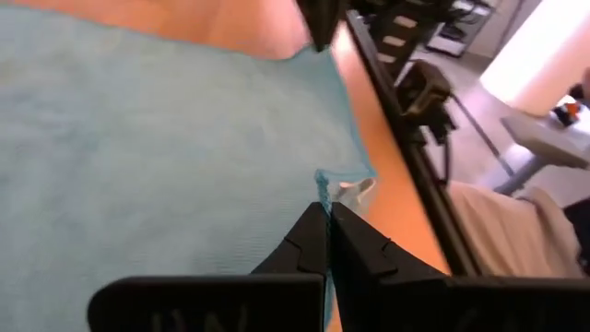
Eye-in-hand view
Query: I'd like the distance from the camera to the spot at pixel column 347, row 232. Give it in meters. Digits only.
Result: 0.080
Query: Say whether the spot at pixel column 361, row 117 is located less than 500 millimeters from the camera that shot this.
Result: yep
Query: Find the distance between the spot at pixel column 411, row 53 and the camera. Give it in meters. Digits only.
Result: 0.688
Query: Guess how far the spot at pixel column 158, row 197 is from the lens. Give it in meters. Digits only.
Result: 0.169
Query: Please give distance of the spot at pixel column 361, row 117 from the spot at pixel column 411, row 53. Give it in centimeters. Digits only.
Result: 49.0
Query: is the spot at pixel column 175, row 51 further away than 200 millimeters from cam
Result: yep
